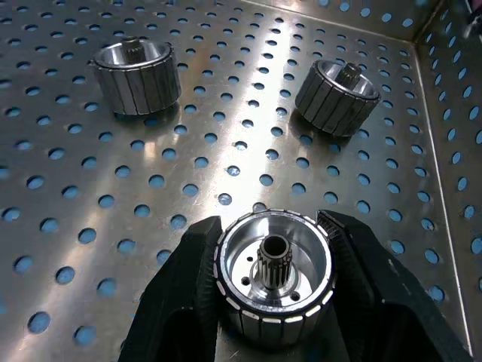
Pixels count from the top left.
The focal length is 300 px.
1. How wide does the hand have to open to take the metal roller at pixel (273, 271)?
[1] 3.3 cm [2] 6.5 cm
1
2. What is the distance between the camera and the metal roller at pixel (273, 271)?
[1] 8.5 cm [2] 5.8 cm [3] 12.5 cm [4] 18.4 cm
1
